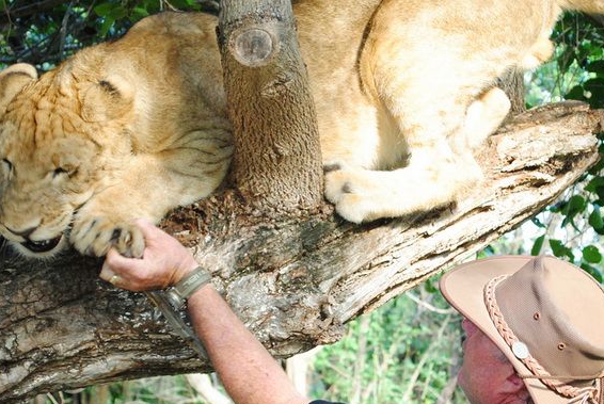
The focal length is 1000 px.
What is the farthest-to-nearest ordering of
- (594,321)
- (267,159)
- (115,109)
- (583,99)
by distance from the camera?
(583,99)
(115,109)
(267,159)
(594,321)

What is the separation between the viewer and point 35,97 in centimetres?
341

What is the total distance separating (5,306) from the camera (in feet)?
9.13

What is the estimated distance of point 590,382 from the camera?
2152 millimetres

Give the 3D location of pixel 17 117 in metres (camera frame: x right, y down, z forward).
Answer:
(-0.94, -0.28, 3.37)

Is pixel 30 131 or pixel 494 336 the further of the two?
pixel 30 131

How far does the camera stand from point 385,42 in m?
3.58

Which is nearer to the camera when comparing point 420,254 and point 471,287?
point 471,287

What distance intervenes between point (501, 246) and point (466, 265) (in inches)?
435

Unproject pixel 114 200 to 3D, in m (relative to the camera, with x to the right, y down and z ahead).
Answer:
(-0.58, 0.00, 3.13)

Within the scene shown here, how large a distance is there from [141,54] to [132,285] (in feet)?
4.50

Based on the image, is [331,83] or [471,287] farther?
[331,83]

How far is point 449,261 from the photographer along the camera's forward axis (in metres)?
3.31

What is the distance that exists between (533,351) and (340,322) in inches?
35.4

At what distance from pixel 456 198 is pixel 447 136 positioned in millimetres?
314

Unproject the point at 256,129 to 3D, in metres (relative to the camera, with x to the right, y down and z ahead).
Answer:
(-0.13, -0.20, 2.82)

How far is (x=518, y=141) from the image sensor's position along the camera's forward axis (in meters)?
3.48

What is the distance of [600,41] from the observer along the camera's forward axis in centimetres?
551

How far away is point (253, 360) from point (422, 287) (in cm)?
1159

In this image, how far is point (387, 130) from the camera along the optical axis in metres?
3.71

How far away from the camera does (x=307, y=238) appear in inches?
117

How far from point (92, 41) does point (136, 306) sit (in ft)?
11.3

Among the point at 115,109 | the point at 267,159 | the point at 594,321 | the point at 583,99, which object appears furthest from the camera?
the point at 583,99
